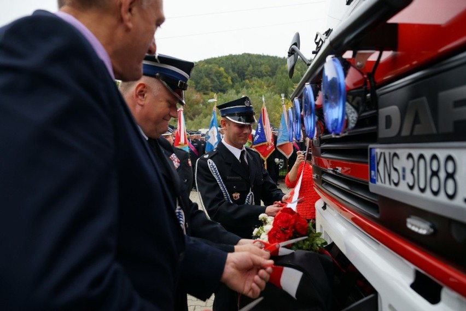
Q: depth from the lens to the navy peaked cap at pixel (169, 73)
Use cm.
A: about 188.4 cm
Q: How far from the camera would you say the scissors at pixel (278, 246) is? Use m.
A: about 1.556 m
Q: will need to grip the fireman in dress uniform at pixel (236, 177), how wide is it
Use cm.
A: about 45.2 cm
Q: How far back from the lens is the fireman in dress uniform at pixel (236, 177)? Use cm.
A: about 260.8 cm
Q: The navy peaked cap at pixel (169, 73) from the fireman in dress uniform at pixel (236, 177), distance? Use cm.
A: about 93.4 cm
